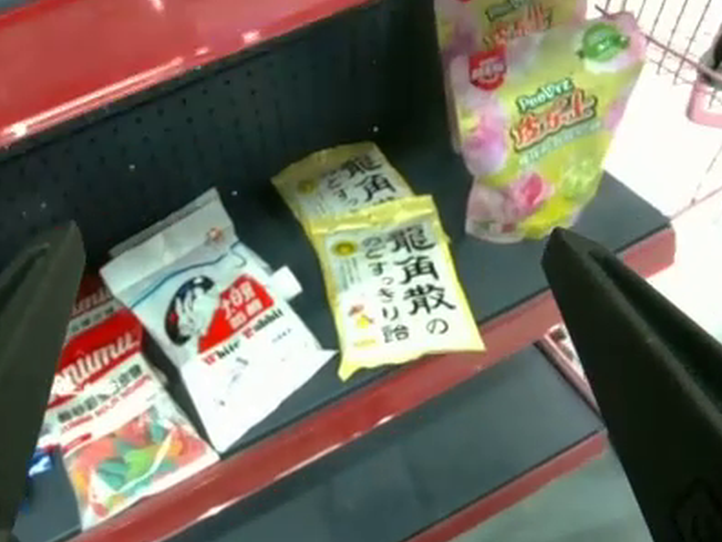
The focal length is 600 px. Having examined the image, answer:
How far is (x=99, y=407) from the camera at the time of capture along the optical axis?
506 millimetres

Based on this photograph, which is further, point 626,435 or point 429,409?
point 429,409

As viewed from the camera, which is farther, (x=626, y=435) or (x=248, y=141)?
(x=248, y=141)

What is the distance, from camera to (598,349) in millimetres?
119

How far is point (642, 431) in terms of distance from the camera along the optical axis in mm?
105

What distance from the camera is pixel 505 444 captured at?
0.928m

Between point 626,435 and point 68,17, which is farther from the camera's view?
point 68,17

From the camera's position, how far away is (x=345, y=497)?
34.49 inches

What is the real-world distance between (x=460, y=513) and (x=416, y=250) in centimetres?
45.5

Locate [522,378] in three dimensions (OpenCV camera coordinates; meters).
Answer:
(0.247, 0.170, 0.985)

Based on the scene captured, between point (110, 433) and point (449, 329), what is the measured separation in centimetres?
31.7

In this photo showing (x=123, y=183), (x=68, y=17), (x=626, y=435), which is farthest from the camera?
(x=123, y=183)

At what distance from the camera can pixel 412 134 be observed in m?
0.748

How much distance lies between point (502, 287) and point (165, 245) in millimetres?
339

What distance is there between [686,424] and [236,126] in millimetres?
603

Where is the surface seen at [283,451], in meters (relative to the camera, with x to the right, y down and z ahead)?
(-0.070, 0.162, 0.533)

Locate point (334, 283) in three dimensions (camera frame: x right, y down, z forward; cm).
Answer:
(-2.8, 1.3, 59.6)

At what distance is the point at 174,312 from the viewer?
548 millimetres

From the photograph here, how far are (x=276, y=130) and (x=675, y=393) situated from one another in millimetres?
619

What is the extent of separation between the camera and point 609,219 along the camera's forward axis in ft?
2.194

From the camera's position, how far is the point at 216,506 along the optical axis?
0.518m

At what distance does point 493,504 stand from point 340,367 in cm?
48.0

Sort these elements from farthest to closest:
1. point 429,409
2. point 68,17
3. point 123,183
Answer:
point 429,409 → point 123,183 → point 68,17
